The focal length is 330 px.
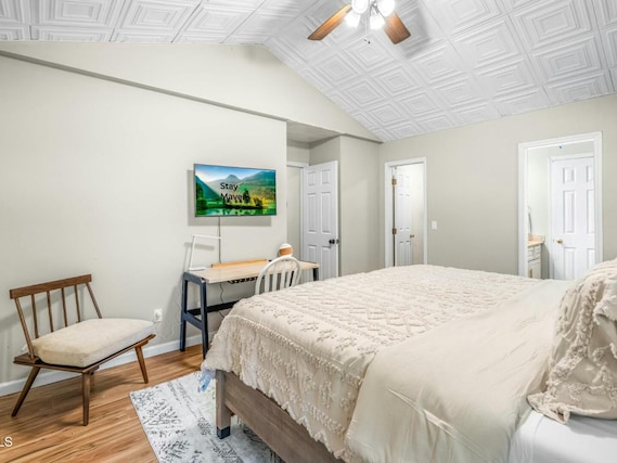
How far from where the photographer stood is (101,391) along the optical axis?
2.41m

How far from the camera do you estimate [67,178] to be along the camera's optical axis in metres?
2.65

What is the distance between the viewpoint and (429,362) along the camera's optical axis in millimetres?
976

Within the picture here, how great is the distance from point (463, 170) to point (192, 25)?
10.6 ft

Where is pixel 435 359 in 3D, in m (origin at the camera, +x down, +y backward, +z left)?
(0.39, -0.99, -0.39)

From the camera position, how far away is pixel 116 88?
2.85 metres

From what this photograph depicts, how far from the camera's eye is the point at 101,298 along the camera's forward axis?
9.24 ft

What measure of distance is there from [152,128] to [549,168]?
484cm

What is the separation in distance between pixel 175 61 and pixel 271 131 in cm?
116

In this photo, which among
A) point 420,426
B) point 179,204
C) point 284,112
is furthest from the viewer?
point 284,112

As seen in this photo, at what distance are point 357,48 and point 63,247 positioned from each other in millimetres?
3109

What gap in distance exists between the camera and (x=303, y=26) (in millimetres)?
3185

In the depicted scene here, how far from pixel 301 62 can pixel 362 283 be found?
2757 millimetres

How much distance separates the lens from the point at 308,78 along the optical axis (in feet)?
13.0

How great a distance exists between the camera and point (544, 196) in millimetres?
4460

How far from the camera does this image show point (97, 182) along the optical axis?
9.10 ft

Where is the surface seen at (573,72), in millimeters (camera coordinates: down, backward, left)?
(-1394, -2807, -2317)

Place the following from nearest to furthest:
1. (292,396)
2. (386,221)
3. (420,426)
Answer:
(420,426), (292,396), (386,221)

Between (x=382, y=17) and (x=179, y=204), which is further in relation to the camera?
(x=179, y=204)

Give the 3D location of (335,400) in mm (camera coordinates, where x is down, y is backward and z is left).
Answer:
(566, -1110, -93)

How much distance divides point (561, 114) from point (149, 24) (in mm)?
3823

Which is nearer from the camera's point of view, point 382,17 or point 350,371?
point 350,371

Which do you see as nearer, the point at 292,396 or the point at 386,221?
the point at 292,396
